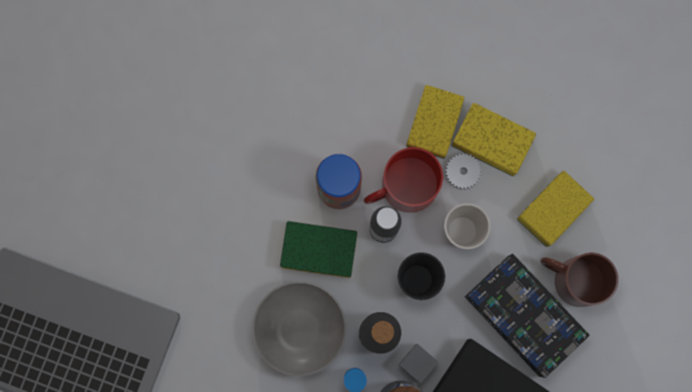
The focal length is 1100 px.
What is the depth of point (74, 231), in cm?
174.2
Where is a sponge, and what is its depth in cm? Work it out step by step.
Position in the image: (435, 121)
Edge pixels: (426, 150), (445, 90)
Size in the image = sqrt((445 - 426)**2 + (150 - 90)**2) = 63 px
Actual size ~ 9.9 cm
Depth = focal length * actual size / size in the image = 1100 * 9.9 / 63 = 172.9 cm
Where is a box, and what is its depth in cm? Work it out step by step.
Position in the image: (527, 316)
Edge pixels: (487, 274), (566, 357)
Size in the image = sqrt((566 - 487)**2 + (357 - 274)**2) = 115 px
Actual size ~ 17.0 cm
Depth = focal length * actual size / size in the image = 1100 * 17.0 / 115 = 162.6 cm
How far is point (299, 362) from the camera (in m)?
1.71
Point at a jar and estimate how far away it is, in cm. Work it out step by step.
Position in the image: (339, 180)
Edge pixels: (316, 181), (361, 181)
Size in the image = 361 - 316 = 45 px
Actual size ~ 6.5 cm
Depth = focal length * actual size / size in the image = 1100 * 6.5 / 45 = 158.9 cm
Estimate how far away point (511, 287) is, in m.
1.67
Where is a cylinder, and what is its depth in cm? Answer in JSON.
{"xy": [355, 380], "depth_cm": 162.5}
